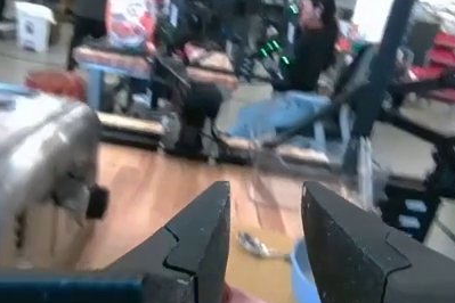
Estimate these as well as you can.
the small metal spoon fingertip range:
44.4 cm.
